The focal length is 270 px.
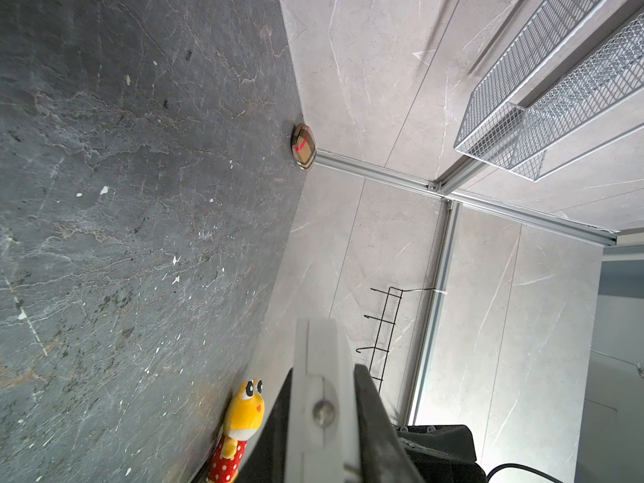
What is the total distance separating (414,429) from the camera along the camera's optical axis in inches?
8.46

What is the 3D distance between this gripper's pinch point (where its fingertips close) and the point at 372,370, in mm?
796

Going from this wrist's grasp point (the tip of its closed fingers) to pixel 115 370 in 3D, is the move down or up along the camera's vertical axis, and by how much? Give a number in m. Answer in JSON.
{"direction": "down", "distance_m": 0.058}

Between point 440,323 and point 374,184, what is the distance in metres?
0.445

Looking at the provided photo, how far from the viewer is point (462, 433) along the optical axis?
19.3 centimetres

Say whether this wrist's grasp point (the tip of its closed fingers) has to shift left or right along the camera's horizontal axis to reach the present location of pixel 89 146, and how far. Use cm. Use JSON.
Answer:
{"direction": "left", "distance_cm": 14.3}

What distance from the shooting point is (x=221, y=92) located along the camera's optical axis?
0.279 meters

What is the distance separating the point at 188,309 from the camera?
343 millimetres

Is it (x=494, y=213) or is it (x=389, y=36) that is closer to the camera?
(x=389, y=36)

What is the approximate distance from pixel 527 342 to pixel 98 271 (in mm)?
1008

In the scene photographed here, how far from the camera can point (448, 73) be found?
42.0 centimetres

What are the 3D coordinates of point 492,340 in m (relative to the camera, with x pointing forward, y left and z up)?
(0.801, -0.506, -0.272)

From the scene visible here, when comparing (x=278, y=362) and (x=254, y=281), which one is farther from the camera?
(x=278, y=362)

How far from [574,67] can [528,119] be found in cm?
7.1

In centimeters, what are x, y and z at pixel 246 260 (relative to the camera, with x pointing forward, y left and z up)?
(50.0, 13.8, -3.1)

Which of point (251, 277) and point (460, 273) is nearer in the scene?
point (251, 277)

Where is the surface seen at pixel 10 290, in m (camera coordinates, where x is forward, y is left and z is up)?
(0.149, 0.165, -0.024)

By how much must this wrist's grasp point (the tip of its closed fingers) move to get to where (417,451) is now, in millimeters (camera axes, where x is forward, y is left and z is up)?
(104, -68, -95)

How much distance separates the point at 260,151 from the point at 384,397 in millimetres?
733

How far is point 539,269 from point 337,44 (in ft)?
2.763

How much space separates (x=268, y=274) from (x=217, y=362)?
235mm

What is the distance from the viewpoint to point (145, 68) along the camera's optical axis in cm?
18.5

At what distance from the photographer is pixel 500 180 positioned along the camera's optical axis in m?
0.695

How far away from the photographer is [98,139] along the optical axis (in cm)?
17.0

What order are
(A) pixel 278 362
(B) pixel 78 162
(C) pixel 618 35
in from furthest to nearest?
1. (A) pixel 278 362
2. (C) pixel 618 35
3. (B) pixel 78 162

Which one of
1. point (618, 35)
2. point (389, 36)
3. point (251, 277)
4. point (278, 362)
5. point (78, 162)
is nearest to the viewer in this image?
point (78, 162)

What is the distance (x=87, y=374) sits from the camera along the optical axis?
0.712 ft
